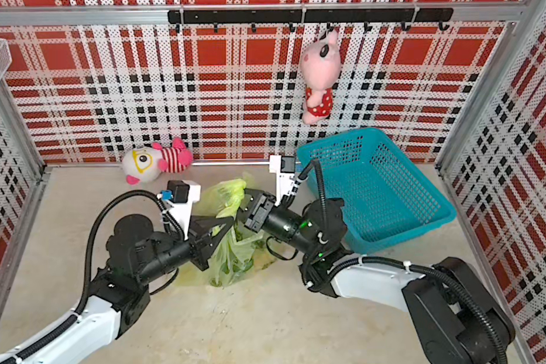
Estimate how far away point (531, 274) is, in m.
0.933
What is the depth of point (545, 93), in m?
0.891
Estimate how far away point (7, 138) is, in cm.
112.6
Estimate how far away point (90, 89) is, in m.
1.088
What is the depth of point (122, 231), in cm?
61.7
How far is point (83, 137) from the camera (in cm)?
121.6
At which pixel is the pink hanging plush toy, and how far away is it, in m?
(319, 62), 0.923 m
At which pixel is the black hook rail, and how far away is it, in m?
(365, 17), 0.894 m
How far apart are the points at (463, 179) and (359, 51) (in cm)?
48.7
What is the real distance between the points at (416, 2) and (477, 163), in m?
0.464
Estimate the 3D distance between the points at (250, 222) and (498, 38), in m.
0.751
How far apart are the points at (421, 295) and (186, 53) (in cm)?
75.7
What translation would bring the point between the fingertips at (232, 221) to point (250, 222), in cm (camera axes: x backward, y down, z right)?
1.8, 0.0, 3.1
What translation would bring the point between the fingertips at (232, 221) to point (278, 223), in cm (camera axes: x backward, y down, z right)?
0.5, 0.4, 8.2
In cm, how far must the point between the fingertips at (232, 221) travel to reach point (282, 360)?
33.4
